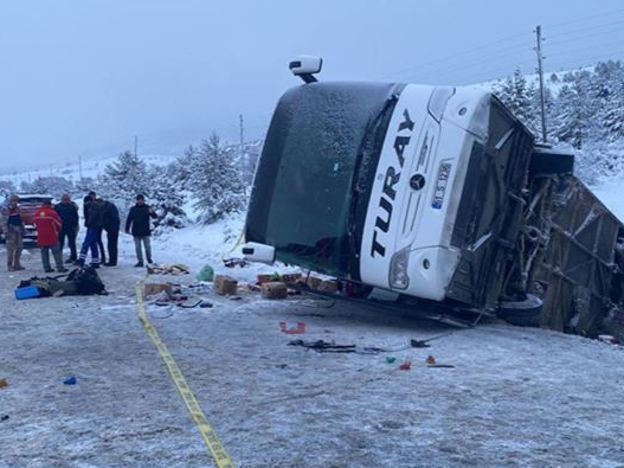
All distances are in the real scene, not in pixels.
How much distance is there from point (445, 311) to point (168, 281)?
6461 millimetres

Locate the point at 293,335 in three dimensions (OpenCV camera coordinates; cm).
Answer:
(-21, 115, 793)

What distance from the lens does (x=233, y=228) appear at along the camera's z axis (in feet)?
82.8

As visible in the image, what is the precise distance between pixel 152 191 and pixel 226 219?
5.11 metres

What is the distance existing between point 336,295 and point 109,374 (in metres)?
3.49

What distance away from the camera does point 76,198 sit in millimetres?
68779

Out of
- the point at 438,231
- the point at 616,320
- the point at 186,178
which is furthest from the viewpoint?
the point at 186,178

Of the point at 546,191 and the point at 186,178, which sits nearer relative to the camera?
the point at 546,191

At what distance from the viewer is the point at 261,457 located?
13.4ft

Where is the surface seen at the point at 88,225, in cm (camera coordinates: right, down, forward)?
(-502, -19, 1574)

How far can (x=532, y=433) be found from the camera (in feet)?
14.9

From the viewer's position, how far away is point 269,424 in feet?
15.4

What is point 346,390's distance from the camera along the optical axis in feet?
18.2

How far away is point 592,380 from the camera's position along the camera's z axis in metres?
5.98

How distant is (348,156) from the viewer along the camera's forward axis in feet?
26.0

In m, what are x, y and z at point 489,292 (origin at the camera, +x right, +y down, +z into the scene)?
(2.02, 0.66, 7.95)

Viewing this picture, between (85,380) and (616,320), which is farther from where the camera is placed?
(616,320)

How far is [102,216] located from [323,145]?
9043 mm

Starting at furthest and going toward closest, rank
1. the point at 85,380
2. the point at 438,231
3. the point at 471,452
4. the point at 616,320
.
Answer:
the point at 616,320 → the point at 438,231 → the point at 85,380 → the point at 471,452

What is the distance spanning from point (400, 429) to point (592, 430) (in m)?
1.27

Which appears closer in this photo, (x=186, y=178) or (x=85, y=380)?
(x=85, y=380)

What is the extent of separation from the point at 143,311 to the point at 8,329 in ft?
5.93

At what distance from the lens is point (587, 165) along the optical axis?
30779mm
